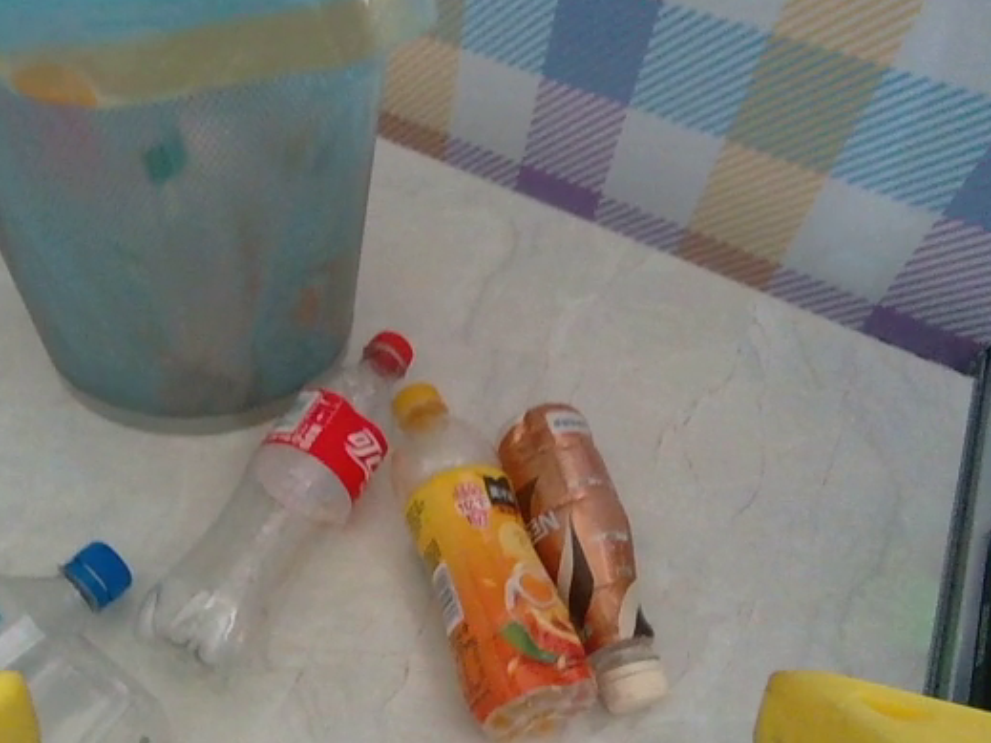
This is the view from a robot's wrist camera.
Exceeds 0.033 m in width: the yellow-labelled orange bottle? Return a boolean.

True

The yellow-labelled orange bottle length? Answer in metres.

Around 0.208 m, longest side.

